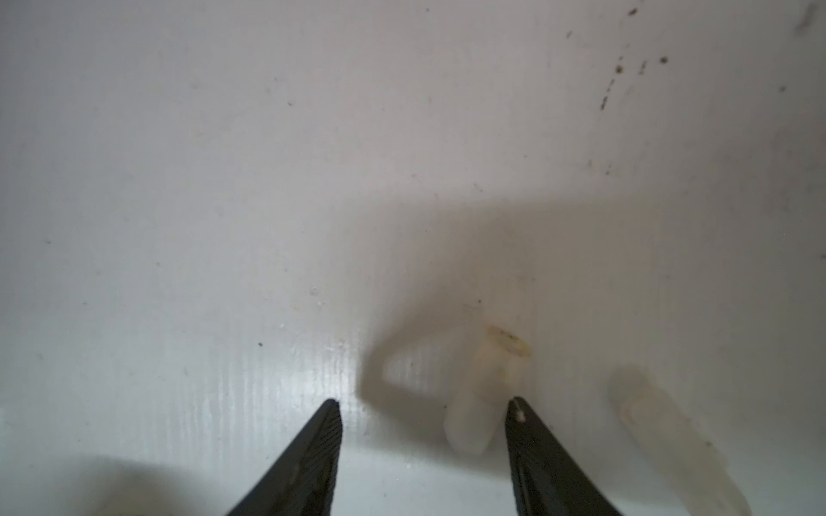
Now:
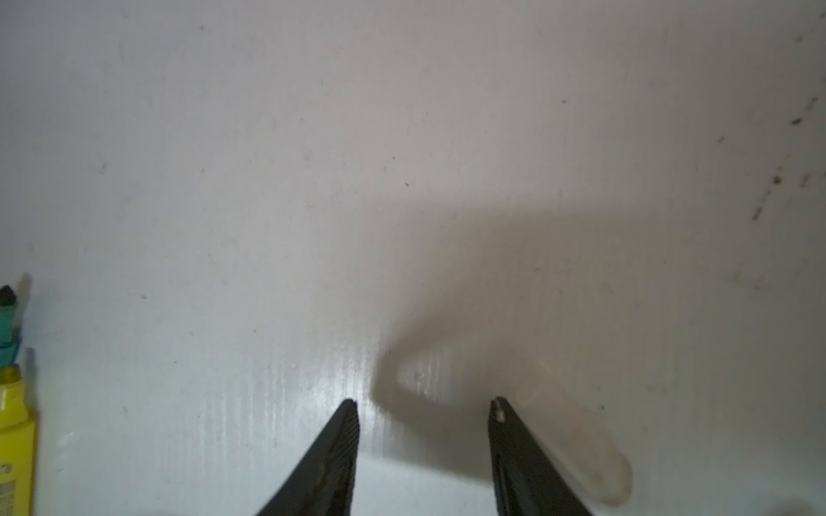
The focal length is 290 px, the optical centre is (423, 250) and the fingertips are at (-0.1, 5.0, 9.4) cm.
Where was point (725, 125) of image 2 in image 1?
[572, 22]
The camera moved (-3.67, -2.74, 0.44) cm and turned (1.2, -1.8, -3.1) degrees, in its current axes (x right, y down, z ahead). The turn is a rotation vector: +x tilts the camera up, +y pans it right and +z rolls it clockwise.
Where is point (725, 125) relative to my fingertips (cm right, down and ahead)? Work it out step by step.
Same point in image 1: (572, 22)
Lens distortion: small
Corrected for the turn = (572, 22) rotated by (-1.2, 1.8, 3.1) degrees = (593, 36)
Shift in x = 593 - 725 = -132 px
Pixels from centre = 593 - 423 = 170 px
Depth = (focal length * move right - pixels from centre * move ahead) / shift = (290 * (-3.67) - 170 * 0.44) / (-132) = (-1064.3 - 74.8) / (-132) = -1139.1 / (-132) = 8.6 cm
Right of the camera: about 8.9 cm
Down from the camera: about -3.5 cm
Offset = (right, down, depth) - fingertips = (8.9, -3.5, 8.6) - (-0.1, 5.0, 9.4) = (9.0, -8.5, -0.8) cm
Between the fingers? no
